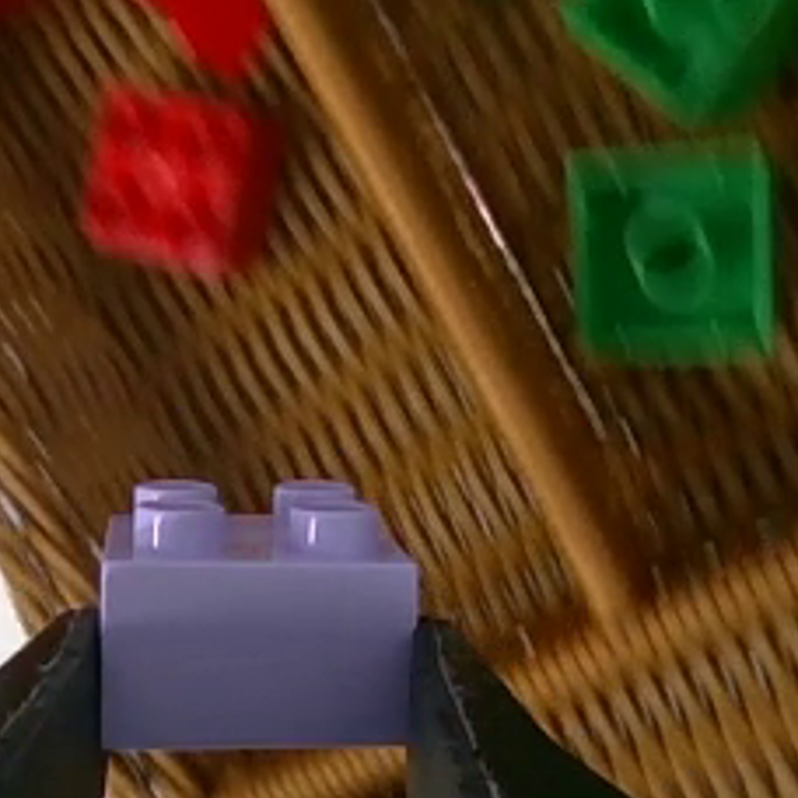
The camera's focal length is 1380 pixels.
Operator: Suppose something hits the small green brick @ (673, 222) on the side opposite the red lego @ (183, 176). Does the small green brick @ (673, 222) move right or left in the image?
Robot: left
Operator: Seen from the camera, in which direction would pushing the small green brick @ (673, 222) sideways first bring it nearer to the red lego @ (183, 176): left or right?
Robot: left
